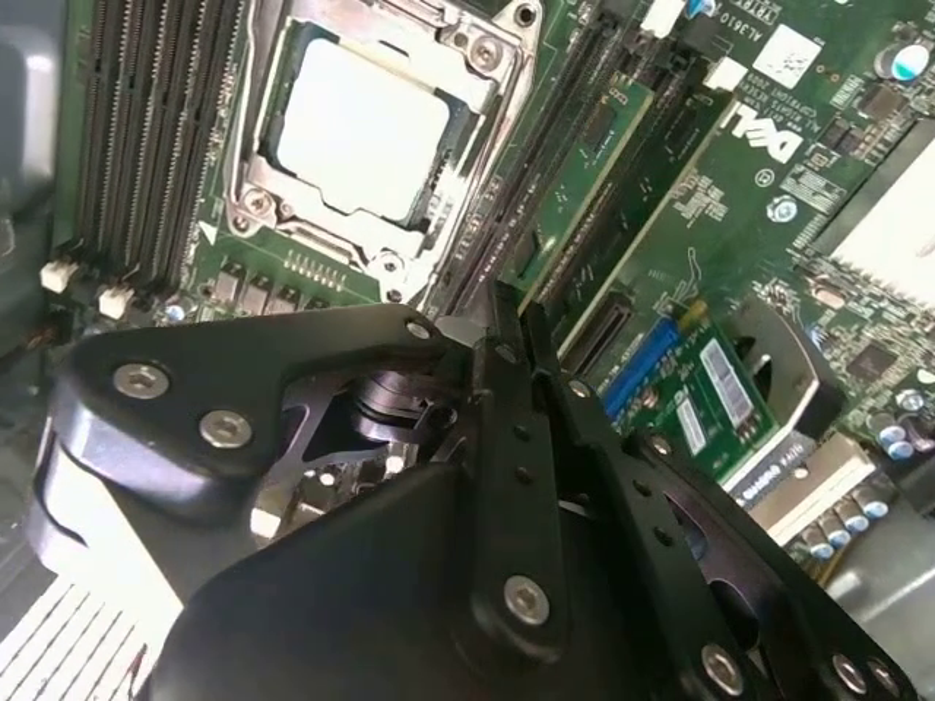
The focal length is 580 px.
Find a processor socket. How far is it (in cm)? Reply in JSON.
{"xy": [367, 123], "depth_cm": 16.5}
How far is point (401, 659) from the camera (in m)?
0.060
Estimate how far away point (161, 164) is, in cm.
18.0
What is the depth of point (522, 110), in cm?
16.3
